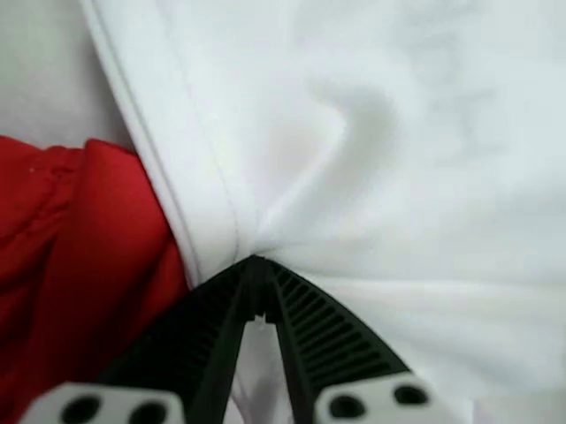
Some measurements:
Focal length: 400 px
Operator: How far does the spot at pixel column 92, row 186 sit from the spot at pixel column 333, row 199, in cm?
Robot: 8.9 cm
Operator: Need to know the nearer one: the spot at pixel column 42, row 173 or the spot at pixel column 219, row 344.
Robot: The spot at pixel column 219, row 344
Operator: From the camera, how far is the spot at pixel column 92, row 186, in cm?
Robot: 13.9 cm
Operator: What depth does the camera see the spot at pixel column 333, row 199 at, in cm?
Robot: 16.0 cm
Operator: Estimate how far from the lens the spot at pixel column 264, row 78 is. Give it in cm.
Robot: 14.9 cm
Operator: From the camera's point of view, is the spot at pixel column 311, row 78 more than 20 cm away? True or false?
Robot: False
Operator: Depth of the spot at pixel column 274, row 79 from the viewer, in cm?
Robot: 15.0 cm
